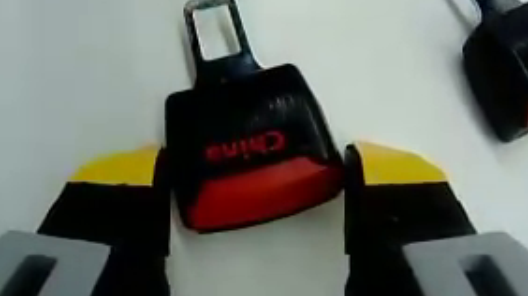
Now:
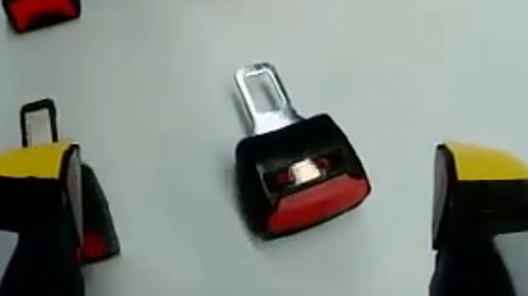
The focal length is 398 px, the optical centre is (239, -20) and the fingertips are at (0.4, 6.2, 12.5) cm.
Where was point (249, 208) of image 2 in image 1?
[484, 106]
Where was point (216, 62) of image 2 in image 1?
out of view
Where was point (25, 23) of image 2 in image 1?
out of view
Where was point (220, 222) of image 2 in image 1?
[452, 121]
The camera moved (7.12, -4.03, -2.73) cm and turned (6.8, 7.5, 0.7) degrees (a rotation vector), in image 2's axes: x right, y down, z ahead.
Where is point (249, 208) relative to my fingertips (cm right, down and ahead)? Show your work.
Match in image 1: (484, 106)
Lens distortion: too large to triangulate
Depth ~ 15.2 cm
Right of the camera ~ 0.4 cm
Down from the camera ~ 9.9 cm
From the fingertips = (right, down, depth) - fingertips = (0.4, 9.9, 15.2) - (0.4, 6.2, 12.5) = (0.0, 3.7, 2.7) cm
Between the fingers? no
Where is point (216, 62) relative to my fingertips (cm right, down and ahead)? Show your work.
Match in image 1: out of view, so can't triangulate
Depth ~ 22.0 cm
Right of the camera = (x - centre x) * depth / focal length = (216 - 239) * 22.0 / 398 = -1.3 cm
Down from the camera = (y - centre y) * depth / focal length = (62 - (-20)) * 22.0 / 398 = 4.5 cm
From the fingertips = (right, down, depth) - fingertips = (-1.3, 4.5, 22.0) - (0.4, 6.2, 12.5) = (-1.7, -1.7, 9.5) cm
Between the fingers? no
